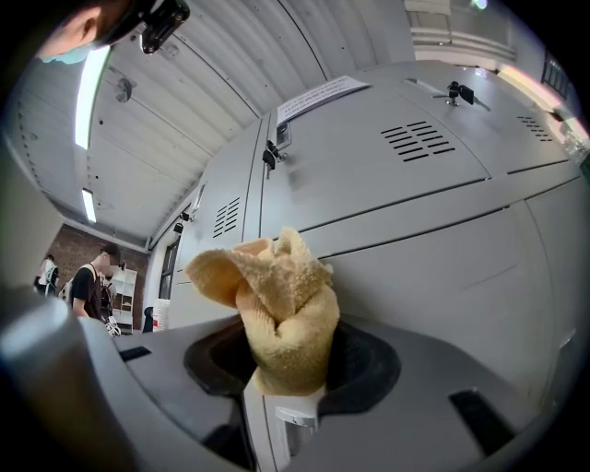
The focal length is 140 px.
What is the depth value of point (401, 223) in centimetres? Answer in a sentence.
Measured from the camera, point (401, 223) is 9.4 centimetres away.

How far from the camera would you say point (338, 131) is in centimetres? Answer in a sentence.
The image puts point (338, 131) at a depth of 16.2 centimetres.

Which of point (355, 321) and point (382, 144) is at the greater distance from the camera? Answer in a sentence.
Of point (355, 321) and point (382, 144), the one with the larger depth is point (382, 144).

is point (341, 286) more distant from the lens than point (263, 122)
No.

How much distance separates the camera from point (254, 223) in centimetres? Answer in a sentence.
Relative to the camera, point (254, 223) sits at a depth of 17.9 centimetres.

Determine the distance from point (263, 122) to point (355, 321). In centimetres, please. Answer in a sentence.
Taking depth into account, point (263, 122) and point (355, 321) are 47.4 centimetres apart.

